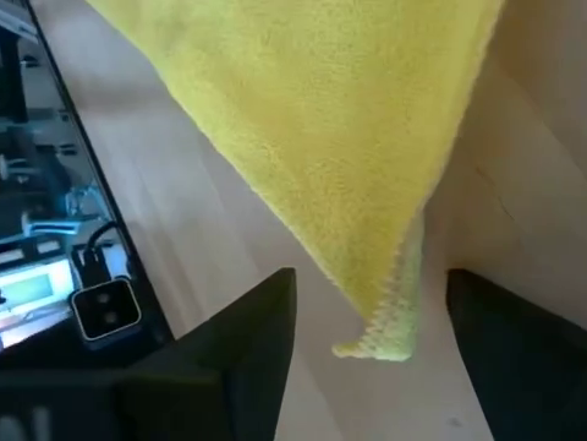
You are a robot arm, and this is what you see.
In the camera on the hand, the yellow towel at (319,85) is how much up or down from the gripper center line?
51 mm up.
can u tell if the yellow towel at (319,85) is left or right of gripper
Left.
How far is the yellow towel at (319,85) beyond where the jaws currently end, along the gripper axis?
29 mm.
